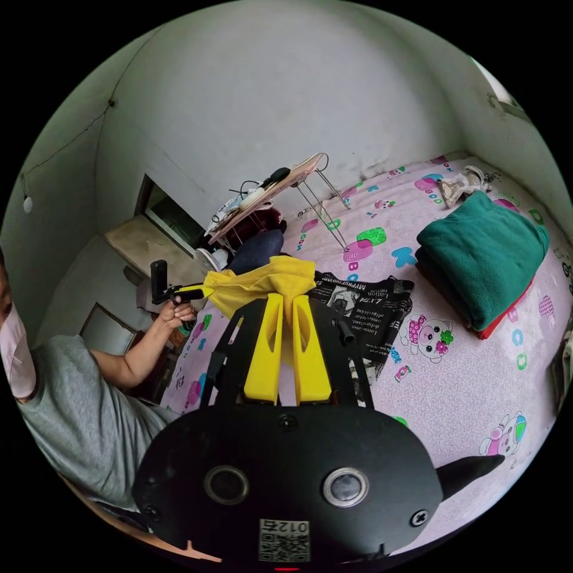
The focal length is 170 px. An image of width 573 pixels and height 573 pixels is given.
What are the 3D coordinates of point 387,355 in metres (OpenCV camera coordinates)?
(0.219, 0.138, 0.313)

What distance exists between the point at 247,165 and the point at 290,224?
20.82 inches

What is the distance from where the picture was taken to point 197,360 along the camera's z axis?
758 millimetres

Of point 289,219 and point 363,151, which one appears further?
point 289,219

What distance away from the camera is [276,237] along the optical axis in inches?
25.86

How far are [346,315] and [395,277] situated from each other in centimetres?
17.8

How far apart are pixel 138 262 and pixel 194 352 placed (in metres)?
1.153

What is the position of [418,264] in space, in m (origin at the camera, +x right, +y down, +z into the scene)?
(0.362, -0.076, 0.376)

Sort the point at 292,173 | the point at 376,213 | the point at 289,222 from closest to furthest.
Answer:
the point at 292,173
the point at 376,213
the point at 289,222

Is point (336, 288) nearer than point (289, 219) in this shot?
Yes

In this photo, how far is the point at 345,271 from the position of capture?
0.558 metres

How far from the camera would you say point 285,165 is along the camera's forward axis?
0.907 m

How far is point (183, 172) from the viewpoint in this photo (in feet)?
3.300

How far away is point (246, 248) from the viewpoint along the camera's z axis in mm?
670

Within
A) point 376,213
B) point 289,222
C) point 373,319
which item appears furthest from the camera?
point 289,222

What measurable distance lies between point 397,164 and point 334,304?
1.024 metres

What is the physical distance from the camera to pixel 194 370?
723 millimetres

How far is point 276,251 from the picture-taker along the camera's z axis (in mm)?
639

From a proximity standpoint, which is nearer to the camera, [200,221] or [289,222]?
[289,222]

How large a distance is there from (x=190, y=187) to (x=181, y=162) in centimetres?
23.7

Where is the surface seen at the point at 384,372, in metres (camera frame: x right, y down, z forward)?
(0.214, 0.177, 0.307)

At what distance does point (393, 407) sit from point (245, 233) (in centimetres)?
107.2

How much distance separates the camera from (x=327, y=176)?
90.1cm
